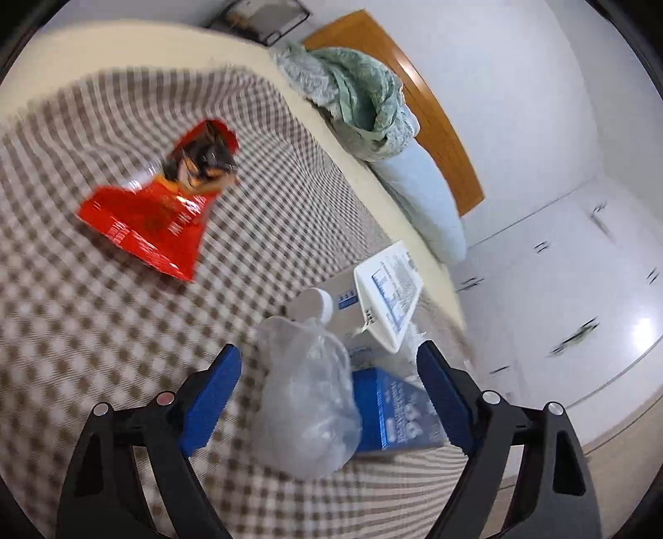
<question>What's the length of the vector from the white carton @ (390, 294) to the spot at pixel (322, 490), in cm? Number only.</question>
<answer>16.5</answer>
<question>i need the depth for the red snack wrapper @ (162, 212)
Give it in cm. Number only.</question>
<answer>11.7</answer>
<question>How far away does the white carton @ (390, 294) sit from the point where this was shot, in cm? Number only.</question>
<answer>20.2</answer>
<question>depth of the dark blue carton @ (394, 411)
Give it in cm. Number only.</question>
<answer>15.5</answer>
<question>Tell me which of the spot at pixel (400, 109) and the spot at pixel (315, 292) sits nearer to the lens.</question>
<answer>spot at pixel (315, 292)</answer>
